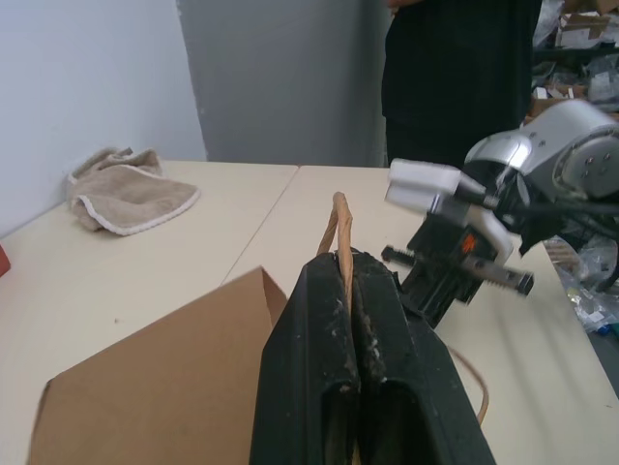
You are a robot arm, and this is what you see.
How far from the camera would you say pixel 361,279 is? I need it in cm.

7.4 cm

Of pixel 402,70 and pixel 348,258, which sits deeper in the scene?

pixel 402,70

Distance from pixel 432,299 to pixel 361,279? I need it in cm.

20.7 cm

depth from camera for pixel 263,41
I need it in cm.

87.9 cm

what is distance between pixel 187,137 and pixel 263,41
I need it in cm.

29.1 cm

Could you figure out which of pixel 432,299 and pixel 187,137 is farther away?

pixel 187,137

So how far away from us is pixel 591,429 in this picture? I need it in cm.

26.9 cm

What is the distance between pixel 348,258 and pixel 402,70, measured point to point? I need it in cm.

92.3 cm

